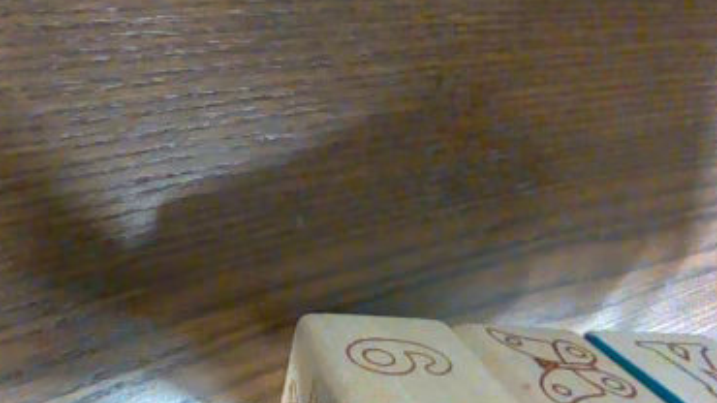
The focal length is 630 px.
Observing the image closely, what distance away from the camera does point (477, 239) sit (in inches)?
5.43

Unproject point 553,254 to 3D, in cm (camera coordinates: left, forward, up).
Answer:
(-4.6, 15.7, -1.3)

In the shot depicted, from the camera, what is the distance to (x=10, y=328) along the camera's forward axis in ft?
0.270

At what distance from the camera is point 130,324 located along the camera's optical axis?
94mm

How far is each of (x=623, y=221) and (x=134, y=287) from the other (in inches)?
5.09

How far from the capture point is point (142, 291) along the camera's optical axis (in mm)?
93

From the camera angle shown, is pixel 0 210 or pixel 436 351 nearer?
pixel 0 210

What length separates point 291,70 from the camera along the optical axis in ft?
0.321

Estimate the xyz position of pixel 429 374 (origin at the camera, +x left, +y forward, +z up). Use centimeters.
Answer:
(-1.1, 9.9, -2.7)

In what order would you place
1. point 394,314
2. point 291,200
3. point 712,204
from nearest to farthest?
point 291,200, point 394,314, point 712,204

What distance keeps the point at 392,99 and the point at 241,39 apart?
0.103ft

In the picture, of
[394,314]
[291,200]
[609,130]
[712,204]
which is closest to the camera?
[291,200]

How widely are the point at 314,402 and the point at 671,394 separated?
2.42 inches

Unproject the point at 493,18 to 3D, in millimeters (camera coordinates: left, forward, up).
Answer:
(-24, 121, 34)

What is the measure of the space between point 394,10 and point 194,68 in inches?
1.44

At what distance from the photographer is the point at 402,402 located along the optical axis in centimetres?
8.9

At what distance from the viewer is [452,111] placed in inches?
4.79

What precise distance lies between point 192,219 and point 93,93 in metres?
0.025

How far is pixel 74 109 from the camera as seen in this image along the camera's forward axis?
0.079m

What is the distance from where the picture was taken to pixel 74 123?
3.14 inches

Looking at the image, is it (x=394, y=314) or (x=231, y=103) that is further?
(x=394, y=314)

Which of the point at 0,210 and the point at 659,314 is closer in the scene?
the point at 0,210
